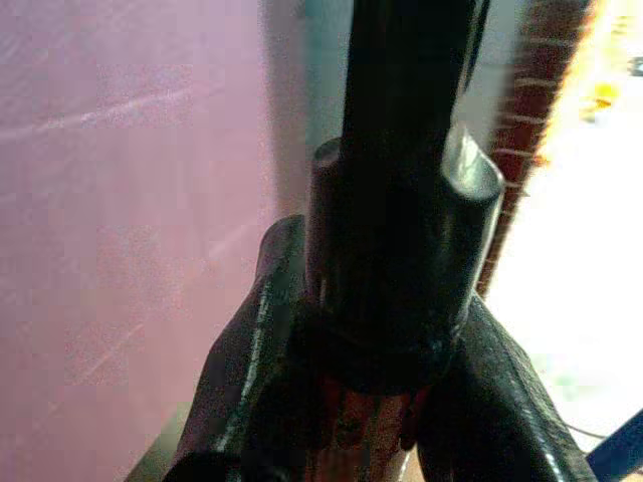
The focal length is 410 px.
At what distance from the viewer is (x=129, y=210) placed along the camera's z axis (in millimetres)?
299

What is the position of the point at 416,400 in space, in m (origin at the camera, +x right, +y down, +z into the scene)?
(0.014, 0.025, 0.063)

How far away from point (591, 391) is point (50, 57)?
3.630 feet

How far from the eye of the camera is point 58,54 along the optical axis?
0.741ft

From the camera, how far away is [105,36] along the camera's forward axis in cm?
25.0

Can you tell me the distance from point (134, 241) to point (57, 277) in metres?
0.062

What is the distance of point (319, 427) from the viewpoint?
0.067 m

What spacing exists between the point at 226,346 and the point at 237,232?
39.6 centimetres

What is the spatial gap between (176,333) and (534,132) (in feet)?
1.709

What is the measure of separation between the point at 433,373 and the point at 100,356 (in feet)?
1.032

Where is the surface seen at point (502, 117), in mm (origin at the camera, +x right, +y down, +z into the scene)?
(249, -173, 563)

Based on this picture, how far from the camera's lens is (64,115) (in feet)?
0.779

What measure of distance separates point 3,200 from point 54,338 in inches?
3.91

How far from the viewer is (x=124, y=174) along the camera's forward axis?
28.7 cm

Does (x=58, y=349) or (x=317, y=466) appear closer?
(x=317, y=466)

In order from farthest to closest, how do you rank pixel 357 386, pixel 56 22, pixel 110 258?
pixel 110 258 > pixel 56 22 > pixel 357 386

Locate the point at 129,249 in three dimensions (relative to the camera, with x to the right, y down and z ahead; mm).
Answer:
(-148, 6, 307)

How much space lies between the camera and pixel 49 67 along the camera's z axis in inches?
8.79

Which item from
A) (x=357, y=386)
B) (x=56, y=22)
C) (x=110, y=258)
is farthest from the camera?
(x=110, y=258)

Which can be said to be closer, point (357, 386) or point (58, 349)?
point (357, 386)

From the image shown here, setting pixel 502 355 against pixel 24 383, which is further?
pixel 24 383

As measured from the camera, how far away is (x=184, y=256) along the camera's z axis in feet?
1.212

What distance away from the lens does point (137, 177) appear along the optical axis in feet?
0.978
